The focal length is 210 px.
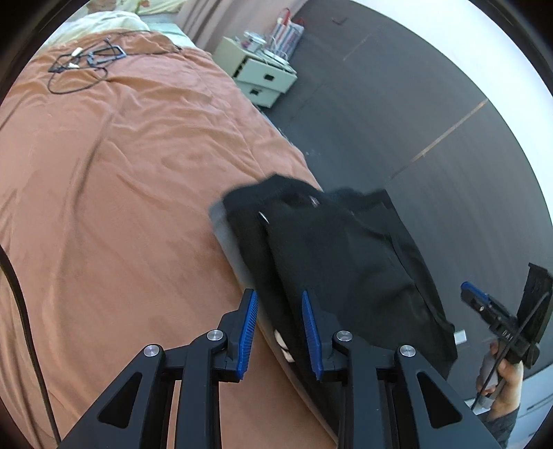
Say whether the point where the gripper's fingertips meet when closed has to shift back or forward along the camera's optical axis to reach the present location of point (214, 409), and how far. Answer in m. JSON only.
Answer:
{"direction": "back", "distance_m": 0.085}

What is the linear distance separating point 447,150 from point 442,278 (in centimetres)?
63.2

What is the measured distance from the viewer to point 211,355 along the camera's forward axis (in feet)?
0.221

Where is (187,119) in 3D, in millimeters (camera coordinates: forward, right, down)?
(276, -141, -187)

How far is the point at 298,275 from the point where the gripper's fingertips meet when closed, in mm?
21

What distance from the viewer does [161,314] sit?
0.496ft

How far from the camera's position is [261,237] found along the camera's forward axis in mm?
156

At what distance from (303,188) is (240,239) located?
8.4cm

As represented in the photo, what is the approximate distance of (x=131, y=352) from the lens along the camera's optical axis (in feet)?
0.397

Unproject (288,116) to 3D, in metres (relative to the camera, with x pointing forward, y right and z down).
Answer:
(1.172, 0.068, -0.761)

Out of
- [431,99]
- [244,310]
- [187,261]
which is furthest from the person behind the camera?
[431,99]

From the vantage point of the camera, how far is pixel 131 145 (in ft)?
0.670

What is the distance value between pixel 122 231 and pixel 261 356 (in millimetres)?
178

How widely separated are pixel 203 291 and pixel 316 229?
115 mm

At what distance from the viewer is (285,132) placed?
1.225m

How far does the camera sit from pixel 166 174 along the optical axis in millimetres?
216

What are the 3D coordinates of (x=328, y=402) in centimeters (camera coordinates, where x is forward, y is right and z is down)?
(11.8, 3.8, 12.1)

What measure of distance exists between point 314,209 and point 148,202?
0.166m

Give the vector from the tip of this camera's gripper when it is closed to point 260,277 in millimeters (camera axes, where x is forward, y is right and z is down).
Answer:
(21, -12, -6)

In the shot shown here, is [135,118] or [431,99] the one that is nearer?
[135,118]

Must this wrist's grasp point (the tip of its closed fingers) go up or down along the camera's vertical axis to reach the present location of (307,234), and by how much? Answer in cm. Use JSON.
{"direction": "up", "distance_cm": 3.8}

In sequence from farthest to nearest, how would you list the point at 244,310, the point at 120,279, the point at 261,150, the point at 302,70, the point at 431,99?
the point at 302,70
the point at 431,99
the point at 261,150
the point at 120,279
the point at 244,310

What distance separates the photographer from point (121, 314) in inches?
5.14

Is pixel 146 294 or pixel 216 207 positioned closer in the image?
pixel 146 294

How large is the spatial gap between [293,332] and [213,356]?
0.265 feet

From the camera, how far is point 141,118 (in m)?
0.228

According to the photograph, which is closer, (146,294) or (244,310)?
(244,310)
